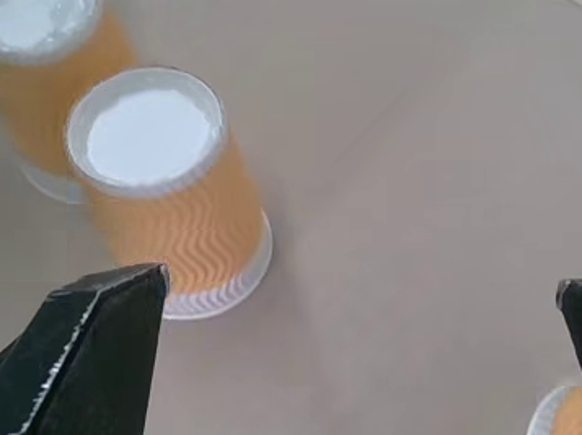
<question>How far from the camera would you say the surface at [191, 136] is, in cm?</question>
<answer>21.9 cm</answer>
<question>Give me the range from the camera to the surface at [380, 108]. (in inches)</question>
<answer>12.9 in</answer>
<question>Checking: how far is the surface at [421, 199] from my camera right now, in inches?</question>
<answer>11.7 in</answer>
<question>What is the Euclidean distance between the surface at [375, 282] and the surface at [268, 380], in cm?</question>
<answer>6.2 cm</answer>
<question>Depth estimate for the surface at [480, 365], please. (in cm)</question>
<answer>25.5 cm</answer>
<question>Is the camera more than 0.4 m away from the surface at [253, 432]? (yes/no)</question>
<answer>no</answer>
